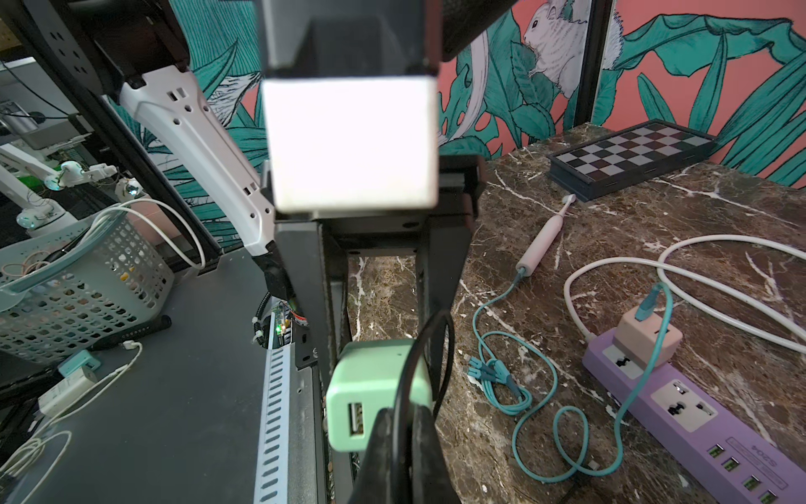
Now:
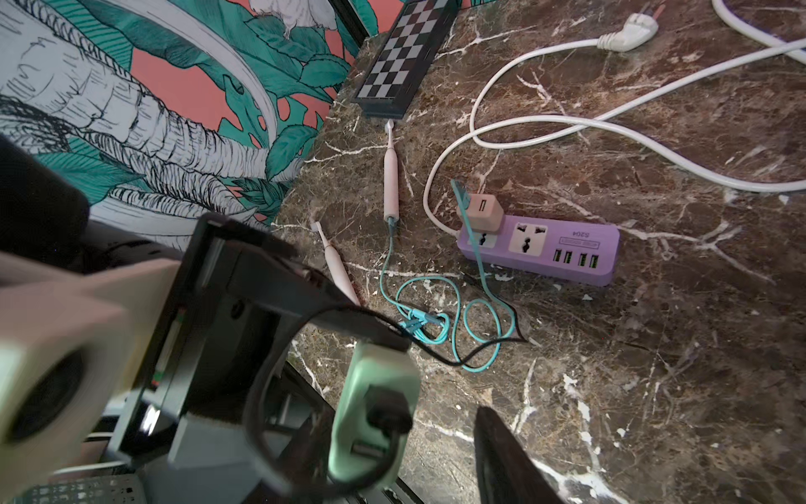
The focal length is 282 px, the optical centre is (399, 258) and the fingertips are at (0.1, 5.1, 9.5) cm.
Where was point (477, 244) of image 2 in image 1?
[613, 362]
